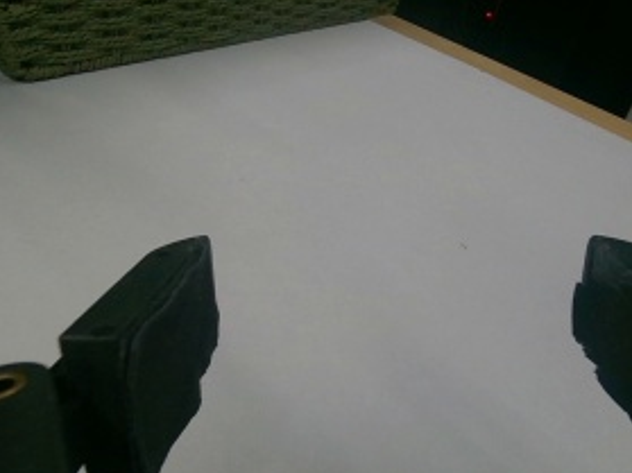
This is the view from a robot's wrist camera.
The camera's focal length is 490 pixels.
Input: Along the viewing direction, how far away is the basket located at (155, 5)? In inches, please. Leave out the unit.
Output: 13.4
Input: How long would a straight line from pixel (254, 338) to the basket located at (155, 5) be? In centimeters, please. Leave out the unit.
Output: 25.9
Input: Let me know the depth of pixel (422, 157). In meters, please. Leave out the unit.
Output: 0.312
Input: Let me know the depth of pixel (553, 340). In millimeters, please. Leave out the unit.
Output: 211
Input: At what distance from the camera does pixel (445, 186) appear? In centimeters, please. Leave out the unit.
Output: 29.0
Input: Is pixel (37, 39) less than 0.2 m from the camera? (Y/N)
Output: N
